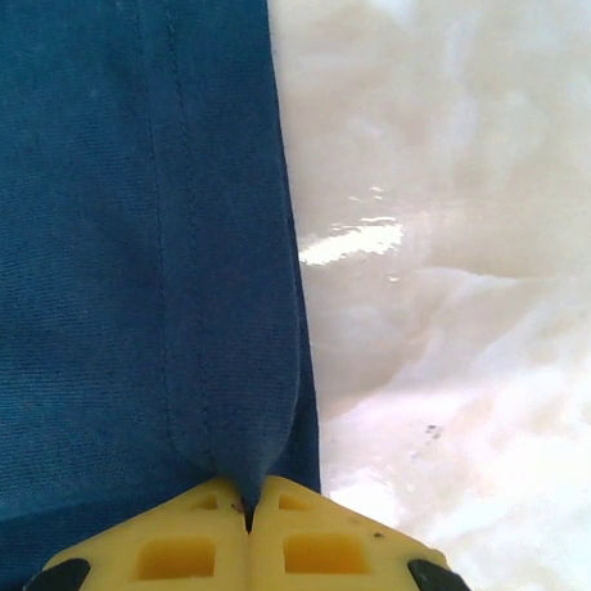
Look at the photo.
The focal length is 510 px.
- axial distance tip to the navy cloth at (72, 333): 0.025m
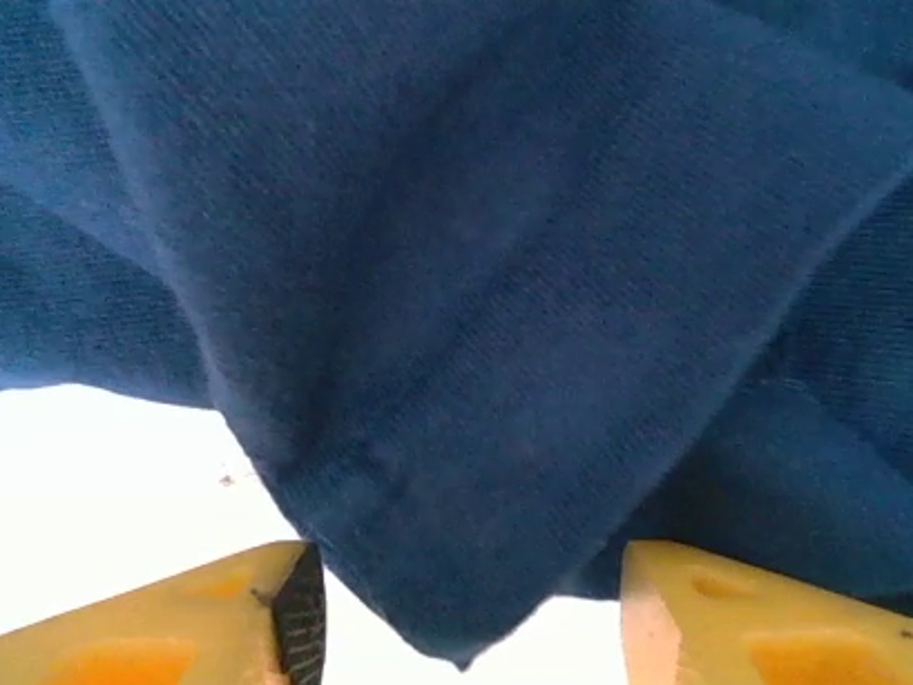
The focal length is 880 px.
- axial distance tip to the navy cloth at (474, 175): 0.012m
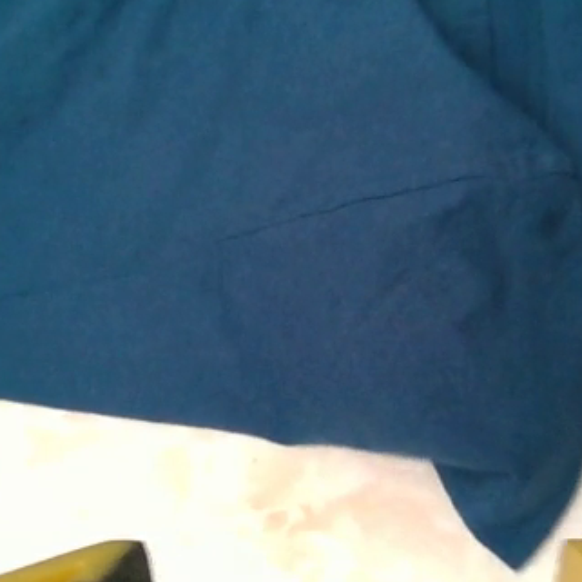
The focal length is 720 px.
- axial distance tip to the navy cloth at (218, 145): 0.234m
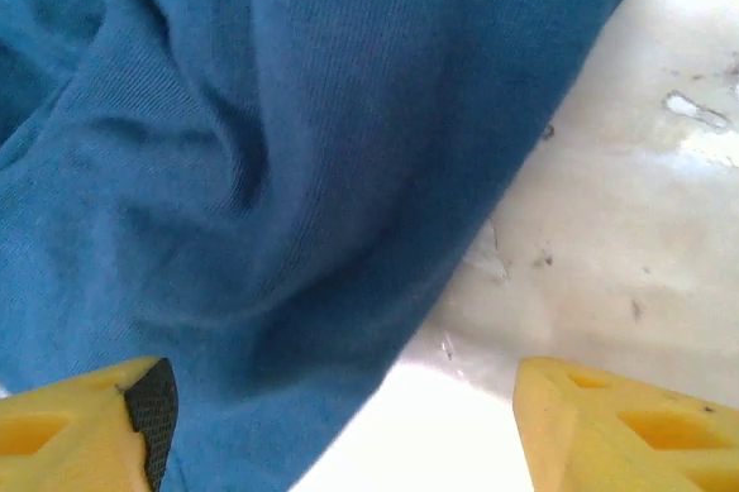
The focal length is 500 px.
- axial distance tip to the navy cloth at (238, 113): 0.031m
